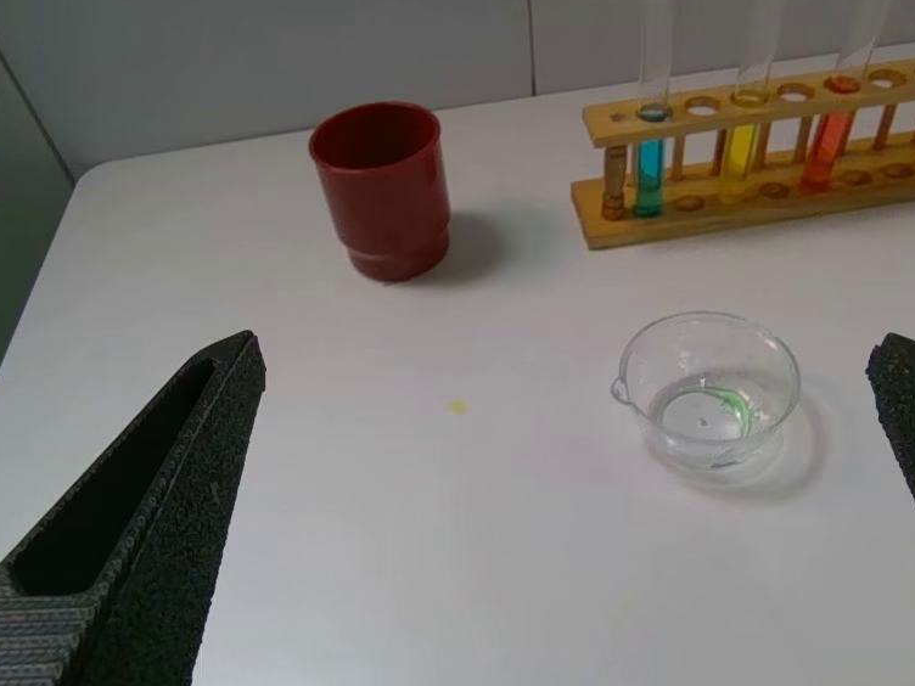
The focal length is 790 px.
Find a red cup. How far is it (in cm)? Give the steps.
Position in the image: (379, 140)
Edge pixels: (370, 103), (391, 281)
Span in pixels = √((391 - 370)² + (281 - 103)²) = 179 px
Physical span ≈ 11.5 cm
Distance from the camera = focal length × physical span / span in pixels = 790 × 11.5 / 179 = 50.8 cm
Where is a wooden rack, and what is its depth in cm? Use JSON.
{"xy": [886, 174], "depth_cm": 53.3}
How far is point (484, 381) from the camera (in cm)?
45.4
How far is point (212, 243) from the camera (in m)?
0.562
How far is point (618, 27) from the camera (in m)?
0.646
